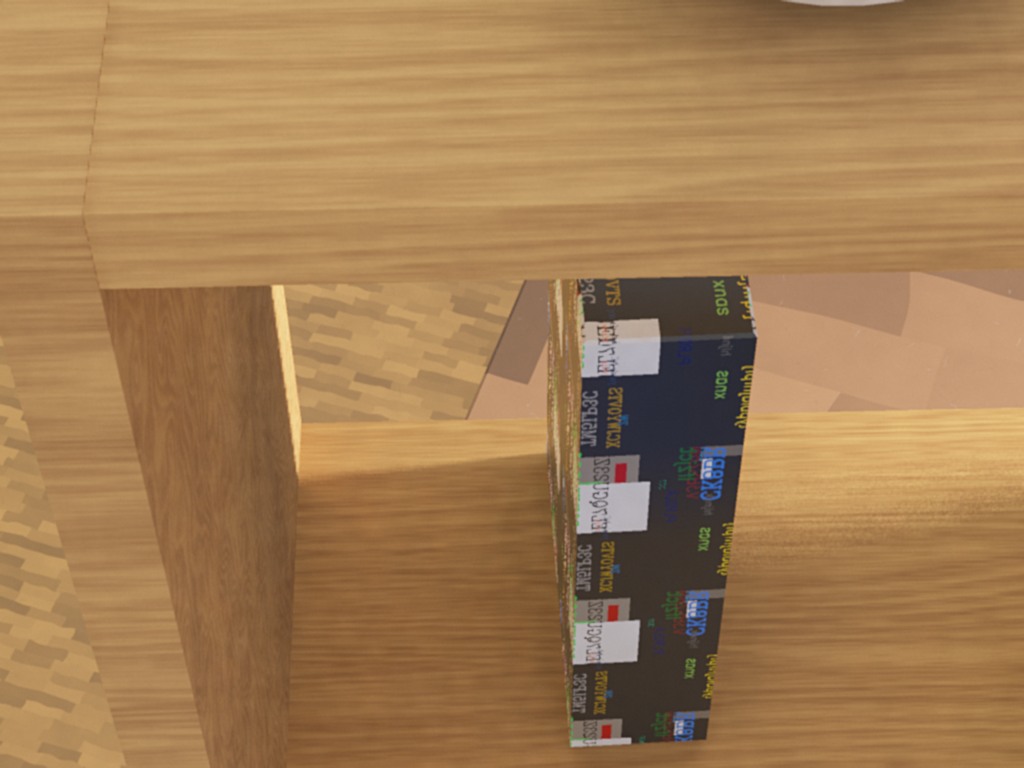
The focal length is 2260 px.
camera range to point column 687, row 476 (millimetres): 531
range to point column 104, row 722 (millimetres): 2066
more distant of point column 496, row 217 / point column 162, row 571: point column 162, row 571
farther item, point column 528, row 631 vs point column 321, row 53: point column 528, row 631
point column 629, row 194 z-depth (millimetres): 332
